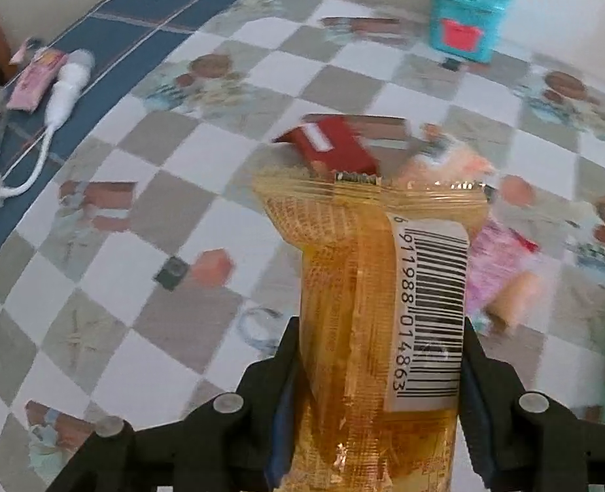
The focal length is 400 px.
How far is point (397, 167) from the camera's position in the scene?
0.307 metres

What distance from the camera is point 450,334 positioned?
89mm

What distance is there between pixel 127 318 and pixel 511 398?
0.847 feet

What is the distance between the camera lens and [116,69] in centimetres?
41.1

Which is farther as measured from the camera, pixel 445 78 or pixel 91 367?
pixel 445 78

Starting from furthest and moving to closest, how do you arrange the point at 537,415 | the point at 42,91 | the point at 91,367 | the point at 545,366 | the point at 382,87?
1. the point at 42,91
2. the point at 382,87
3. the point at 91,367
4. the point at 545,366
5. the point at 537,415

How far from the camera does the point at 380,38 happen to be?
396mm

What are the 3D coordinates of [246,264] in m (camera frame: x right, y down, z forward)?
(-0.039, 0.013, 0.279)

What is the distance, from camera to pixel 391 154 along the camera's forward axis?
12.33 inches

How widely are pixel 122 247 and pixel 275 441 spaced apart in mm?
262

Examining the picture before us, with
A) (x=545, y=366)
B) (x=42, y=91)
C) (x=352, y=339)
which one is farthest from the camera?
(x=42, y=91)

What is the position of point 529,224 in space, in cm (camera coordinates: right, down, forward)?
(17.2, -1.5, 27.2)

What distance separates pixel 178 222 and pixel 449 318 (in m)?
0.251

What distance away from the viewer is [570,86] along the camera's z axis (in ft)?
1.126

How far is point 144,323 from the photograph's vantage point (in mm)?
264

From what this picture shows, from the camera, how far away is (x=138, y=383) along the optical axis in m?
0.244

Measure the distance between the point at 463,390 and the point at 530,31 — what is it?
0.450 m

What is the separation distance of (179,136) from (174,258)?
12.2 centimetres

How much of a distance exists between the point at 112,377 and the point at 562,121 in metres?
0.447

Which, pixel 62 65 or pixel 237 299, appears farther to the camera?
pixel 62 65

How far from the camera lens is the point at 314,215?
9.7 cm

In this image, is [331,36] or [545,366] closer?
[545,366]

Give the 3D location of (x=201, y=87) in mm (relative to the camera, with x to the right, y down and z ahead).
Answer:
(-106, -156, 375)
